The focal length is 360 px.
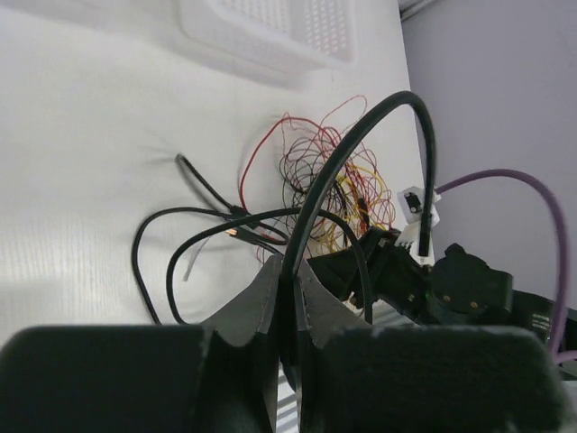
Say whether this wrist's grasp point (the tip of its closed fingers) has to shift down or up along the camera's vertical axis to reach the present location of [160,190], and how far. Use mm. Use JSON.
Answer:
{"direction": "up", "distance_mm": 57}

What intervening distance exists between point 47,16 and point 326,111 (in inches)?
16.01

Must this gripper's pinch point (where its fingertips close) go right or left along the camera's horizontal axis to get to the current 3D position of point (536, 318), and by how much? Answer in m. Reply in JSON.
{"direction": "right", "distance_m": 0.216}

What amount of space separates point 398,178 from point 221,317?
28.35 inches

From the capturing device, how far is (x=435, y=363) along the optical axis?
0.031 m

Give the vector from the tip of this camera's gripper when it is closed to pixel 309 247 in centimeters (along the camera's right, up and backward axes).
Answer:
(4.7, -1.5, -38.6)

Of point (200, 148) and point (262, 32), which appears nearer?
point (262, 32)

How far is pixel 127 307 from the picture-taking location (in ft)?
1.183

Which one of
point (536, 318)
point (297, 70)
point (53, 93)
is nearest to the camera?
point (536, 318)

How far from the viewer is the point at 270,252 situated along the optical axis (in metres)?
0.485

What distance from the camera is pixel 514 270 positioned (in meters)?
0.733

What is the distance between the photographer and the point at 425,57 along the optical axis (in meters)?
0.883

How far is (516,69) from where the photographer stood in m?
0.731

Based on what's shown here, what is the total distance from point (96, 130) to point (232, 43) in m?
0.197

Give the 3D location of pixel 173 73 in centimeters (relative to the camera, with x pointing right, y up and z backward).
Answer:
(-12.8, 18.6, -42.8)

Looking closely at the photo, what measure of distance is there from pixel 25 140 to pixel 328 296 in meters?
0.345

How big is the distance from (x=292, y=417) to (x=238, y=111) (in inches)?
16.48

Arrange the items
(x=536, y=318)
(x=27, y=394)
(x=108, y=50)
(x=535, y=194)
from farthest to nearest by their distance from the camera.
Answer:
(x=535, y=194)
(x=108, y=50)
(x=536, y=318)
(x=27, y=394)

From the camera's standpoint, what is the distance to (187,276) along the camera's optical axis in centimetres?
40.6

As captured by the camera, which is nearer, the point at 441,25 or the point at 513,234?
the point at 513,234

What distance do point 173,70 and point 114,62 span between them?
6.8 cm

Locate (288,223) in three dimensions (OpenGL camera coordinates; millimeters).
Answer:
(13, 5, -514)

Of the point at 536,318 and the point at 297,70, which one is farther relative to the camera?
the point at 297,70

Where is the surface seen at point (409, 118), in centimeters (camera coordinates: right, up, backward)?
(30.7, 25.4, -81.9)

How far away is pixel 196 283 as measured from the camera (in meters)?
0.411

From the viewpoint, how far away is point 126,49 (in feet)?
1.291

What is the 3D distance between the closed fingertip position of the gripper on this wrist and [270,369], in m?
0.071
